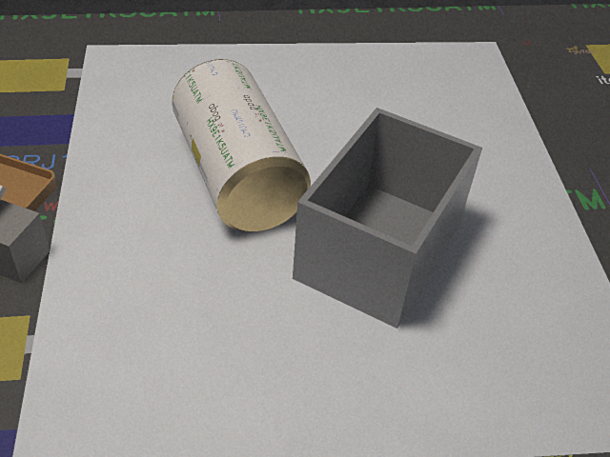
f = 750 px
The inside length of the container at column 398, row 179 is 3.9 in.
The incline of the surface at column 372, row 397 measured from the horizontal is 0 deg.
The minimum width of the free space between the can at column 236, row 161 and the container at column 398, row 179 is 0.7 in.
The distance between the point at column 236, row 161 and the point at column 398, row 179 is 4.9 in.
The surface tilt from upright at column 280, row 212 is 0 deg.
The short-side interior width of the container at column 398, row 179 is 2.7 in.
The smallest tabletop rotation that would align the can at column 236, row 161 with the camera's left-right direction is 68 deg.
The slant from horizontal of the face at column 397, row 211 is 0 deg.
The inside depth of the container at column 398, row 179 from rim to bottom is 2.7 in.
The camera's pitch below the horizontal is 47 deg.
